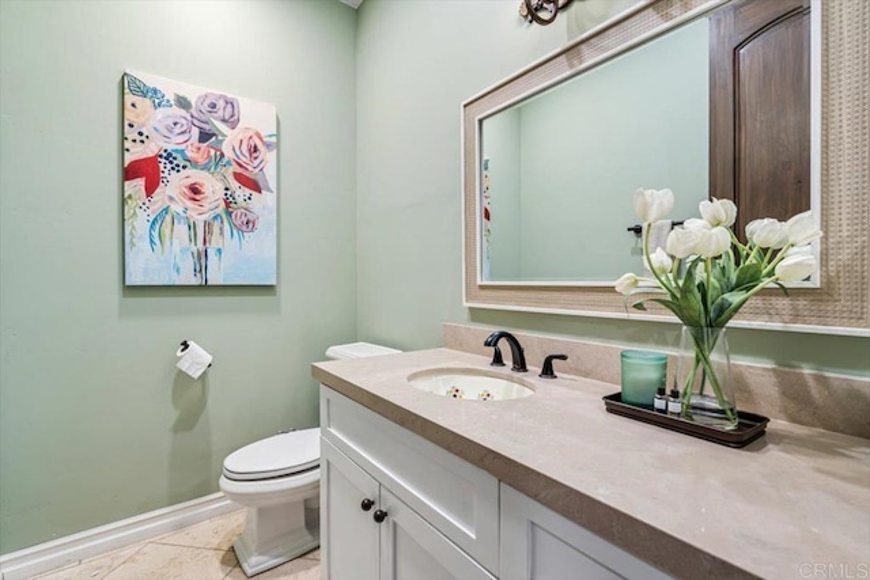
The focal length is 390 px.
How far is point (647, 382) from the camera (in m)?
0.784
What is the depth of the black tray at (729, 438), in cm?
66.7
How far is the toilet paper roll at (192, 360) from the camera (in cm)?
167.8
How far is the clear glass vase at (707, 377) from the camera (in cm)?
69.7
